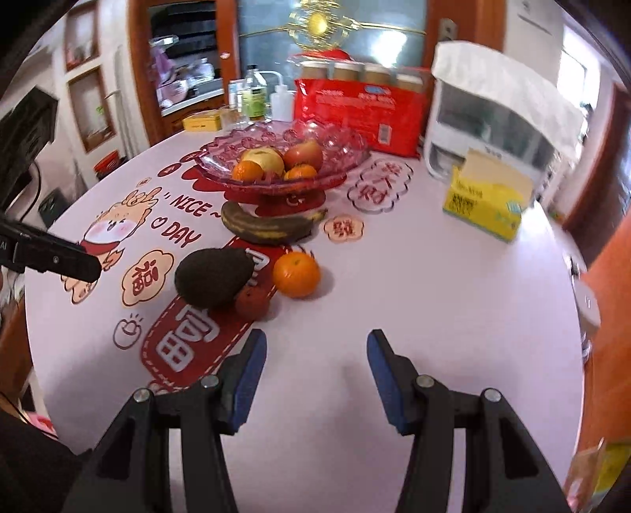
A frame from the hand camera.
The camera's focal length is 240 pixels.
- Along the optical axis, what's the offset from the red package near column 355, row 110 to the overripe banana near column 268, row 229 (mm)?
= -151
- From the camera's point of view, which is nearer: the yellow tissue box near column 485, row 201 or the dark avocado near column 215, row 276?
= dark avocado
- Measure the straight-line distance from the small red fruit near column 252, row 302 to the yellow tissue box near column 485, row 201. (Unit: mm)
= 344
